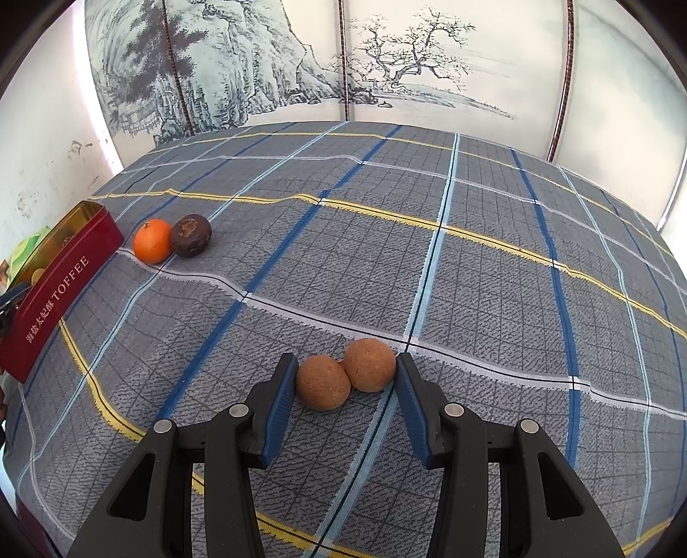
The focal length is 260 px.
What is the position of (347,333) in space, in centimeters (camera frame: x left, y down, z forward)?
(-0.2, 2.3, 14.1)

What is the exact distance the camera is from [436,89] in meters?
0.414

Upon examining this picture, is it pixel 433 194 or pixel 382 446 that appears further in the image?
pixel 433 194

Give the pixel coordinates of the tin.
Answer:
(65, 279)

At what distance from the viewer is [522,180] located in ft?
0.880

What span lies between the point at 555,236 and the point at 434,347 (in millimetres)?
187

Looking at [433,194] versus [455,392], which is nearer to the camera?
[455,392]

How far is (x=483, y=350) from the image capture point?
0.129 m

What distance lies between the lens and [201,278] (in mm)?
174

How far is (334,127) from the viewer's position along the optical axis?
40.0 centimetres

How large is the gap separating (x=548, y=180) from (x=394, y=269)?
1.082ft

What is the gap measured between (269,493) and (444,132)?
1.709 feet

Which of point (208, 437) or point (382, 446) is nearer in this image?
point (208, 437)

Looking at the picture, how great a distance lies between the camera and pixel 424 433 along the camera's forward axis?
7.1 centimetres

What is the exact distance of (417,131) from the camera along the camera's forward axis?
0.380 meters

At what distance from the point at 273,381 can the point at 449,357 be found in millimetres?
89

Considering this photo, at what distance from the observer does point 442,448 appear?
0.064 meters

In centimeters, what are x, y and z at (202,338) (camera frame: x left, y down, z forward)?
(8.6, 2.8, 14.1)
